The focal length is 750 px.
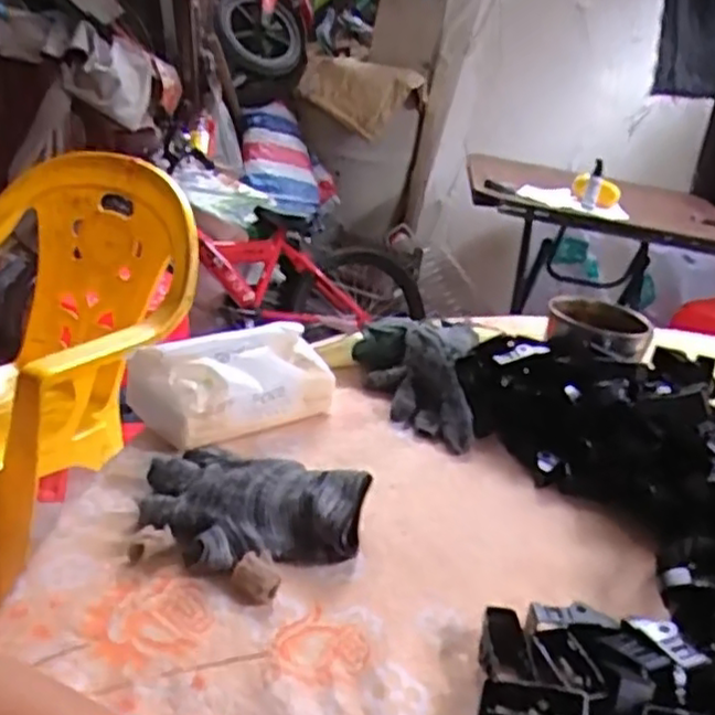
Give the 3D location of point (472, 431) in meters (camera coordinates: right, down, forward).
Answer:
(0.096, 0.062, 0.623)

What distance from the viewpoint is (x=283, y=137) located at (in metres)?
2.807

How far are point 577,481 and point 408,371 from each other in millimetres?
177

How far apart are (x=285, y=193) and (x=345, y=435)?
2308mm

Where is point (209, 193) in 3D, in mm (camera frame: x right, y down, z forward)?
(-433, -478, 2192)

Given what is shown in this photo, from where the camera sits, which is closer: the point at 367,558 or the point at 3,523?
the point at 367,558

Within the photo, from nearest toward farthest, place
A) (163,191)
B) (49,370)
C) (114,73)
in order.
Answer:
(49,370) < (163,191) < (114,73)

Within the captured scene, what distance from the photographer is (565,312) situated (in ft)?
2.365

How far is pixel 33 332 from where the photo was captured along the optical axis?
58.32 inches

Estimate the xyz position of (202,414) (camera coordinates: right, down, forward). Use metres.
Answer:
(-0.110, 0.040, 0.535)

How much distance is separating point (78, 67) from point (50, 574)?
1.605 meters

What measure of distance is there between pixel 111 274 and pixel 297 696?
1.154 m

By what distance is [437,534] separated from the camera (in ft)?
1.651

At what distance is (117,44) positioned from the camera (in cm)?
169.3

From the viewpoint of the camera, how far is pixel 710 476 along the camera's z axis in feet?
1.643

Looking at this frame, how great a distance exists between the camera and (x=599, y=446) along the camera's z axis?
58.3 cm

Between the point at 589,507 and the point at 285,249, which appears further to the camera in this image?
the point at 285,249

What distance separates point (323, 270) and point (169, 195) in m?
1.216

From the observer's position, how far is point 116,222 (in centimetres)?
132.0

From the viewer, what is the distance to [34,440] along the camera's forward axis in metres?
1.049

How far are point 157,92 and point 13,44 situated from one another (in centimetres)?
31.6

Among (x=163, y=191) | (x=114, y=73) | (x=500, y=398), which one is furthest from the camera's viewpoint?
(x=114, y=73)

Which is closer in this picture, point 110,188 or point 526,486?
point 526,486
